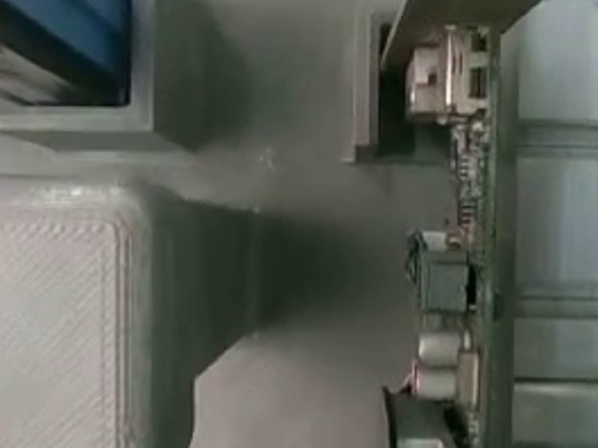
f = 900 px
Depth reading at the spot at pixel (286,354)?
8.6 inches
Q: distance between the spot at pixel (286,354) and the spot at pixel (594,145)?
3.6 inches
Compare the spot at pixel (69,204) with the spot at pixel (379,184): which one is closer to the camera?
the spot at pixel (69,204)
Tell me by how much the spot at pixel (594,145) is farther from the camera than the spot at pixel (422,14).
3.8 inches
